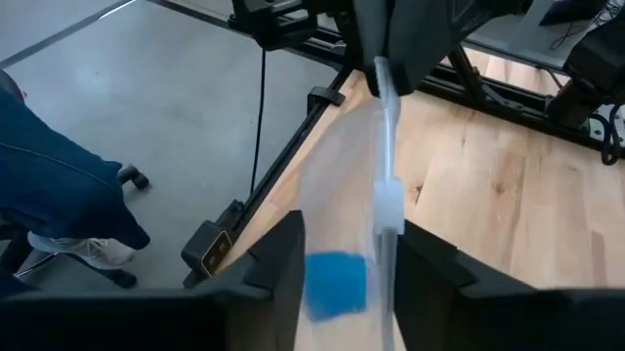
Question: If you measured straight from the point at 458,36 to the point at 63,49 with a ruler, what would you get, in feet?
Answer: Straight line: 8 ft.

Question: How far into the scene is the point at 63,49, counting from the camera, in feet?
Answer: Roughly 6 ft from the viewpoint.

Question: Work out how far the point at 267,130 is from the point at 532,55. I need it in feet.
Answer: I'd say 5 ft.

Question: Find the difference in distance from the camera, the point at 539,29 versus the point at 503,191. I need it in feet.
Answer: The point at 539,29 is 5 ft farther back.

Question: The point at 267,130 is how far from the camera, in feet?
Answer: It's roughly 5 ft from the lens.

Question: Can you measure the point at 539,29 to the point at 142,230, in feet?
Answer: They're about 8 ft apart.

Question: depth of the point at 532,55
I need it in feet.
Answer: 6 ft.

